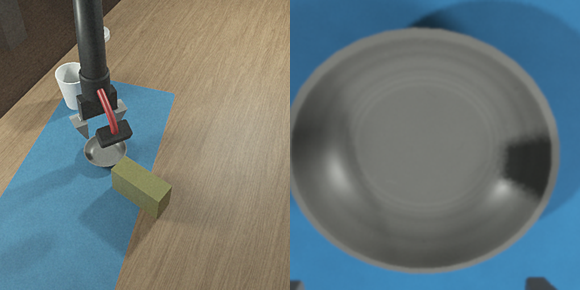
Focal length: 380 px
What's the 3D distance the bowl at (x=421, y=150) to pixel (x=563, y=157) (centimetres)?
6
Check whether the distance from the camera to the bowl at (x=421, y=150) is below 30 cm.
yes
Distance of pixel (x=379, y=141) from camera < 6.6 cm?
no
Need depth of pixel (x=402, y=98) from the camera. Answer in centimetres.
15
Compare the depth of pixel (x=563, y=157) and pixel (x=547, y=266); which is closer to the camera?
pixel (x=563, y=157)
